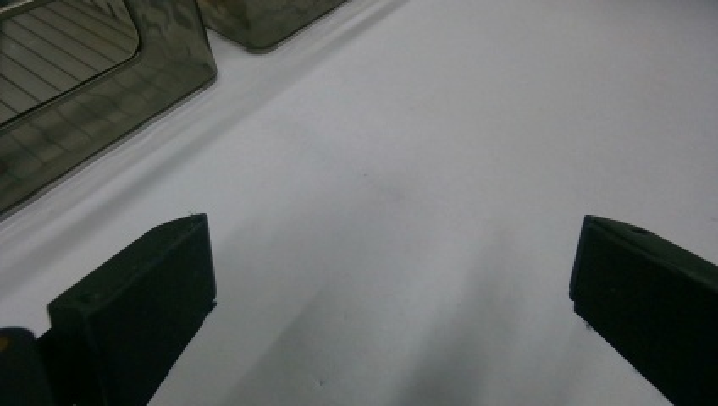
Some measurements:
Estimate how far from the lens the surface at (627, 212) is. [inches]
6.2

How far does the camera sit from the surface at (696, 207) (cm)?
16.0

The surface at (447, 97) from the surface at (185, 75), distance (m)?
0.133

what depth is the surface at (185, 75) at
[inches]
7.0

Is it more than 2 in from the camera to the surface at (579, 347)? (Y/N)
Y

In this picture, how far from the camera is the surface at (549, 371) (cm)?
11.8

